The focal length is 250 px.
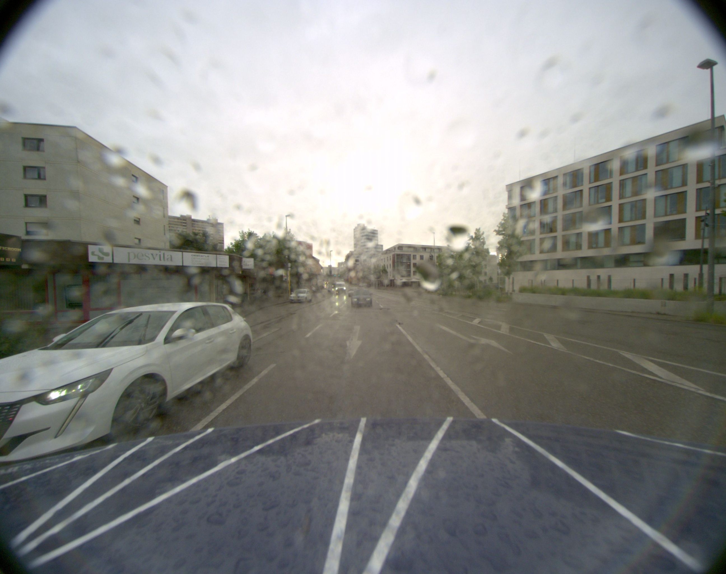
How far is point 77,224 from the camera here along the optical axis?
25.5m

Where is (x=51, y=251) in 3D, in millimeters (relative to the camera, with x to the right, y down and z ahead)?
(-14269, -1749, 11611)

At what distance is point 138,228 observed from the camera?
3378 cm

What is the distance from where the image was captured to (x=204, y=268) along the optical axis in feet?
54.1

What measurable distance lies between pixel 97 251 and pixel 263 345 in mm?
11296

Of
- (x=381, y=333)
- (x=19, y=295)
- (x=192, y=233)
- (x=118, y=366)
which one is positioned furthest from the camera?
(x=192, y=233)

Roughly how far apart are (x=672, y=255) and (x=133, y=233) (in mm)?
69079

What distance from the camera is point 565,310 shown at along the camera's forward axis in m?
15.1

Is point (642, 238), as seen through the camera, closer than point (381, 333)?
No

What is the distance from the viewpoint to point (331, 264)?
62.6m

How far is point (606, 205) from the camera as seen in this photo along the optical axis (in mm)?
36724

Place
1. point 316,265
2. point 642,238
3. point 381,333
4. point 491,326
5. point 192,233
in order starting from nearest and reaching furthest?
point 381,333
point 491,326
point 642,238
point 192,233
point 316,265

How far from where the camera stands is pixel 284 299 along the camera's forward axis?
31062 millimetres

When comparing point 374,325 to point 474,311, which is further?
point 474,311

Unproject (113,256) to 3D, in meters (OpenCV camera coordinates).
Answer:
(-12.64, -1.67, 12.85)

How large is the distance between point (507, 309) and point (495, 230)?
340 inches

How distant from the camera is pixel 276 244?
42724mm

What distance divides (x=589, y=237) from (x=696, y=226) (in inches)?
390

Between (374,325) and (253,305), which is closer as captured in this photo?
(374,325)

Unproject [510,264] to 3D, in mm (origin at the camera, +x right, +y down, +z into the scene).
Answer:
(12345, -2100, 21552)

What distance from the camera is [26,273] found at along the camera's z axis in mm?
12449

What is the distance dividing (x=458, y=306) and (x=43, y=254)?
23.1 m

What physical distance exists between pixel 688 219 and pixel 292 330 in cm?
4743
